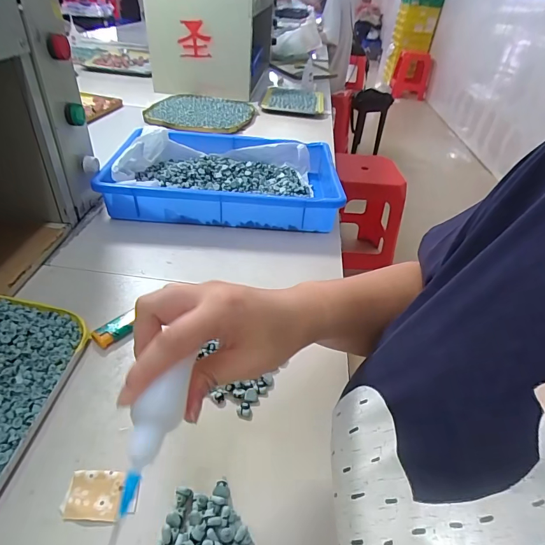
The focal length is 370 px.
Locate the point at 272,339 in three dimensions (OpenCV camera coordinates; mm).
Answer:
(0, 43, 234)

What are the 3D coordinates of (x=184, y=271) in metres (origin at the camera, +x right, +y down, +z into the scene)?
(-0.114, -0.001, 0.478)

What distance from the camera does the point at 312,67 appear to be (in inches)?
56.04

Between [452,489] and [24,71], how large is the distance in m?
0.537

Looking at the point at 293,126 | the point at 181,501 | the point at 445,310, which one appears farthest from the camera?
the point at 293,126

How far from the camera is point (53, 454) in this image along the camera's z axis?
0.940ft

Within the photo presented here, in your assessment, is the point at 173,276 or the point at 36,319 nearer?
the point at 36,319

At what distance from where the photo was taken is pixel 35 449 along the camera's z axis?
0.946ft

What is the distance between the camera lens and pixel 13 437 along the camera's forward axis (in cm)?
28.4

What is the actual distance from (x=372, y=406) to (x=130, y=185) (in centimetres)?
44.7

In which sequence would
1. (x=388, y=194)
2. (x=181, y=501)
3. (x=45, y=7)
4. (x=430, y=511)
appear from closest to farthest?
(x=430, y=511), (x=181, y=501), (x=45, y=7), (x=388, y=194)

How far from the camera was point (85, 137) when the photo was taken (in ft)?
1.715

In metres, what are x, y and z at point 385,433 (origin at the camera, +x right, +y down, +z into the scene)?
(0.066, 0.095, 0.215)

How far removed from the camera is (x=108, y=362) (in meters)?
0.359

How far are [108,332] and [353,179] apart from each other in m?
1.286

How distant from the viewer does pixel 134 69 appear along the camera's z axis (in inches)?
50.22

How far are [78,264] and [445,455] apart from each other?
1.486 ft

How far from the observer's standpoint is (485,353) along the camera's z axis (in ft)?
0.630

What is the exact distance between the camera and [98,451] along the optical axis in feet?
0.954

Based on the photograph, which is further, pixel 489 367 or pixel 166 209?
pixel 166 209

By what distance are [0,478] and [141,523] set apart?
106mm

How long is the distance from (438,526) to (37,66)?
559 millimetres

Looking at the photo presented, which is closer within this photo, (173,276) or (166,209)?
(173,276)
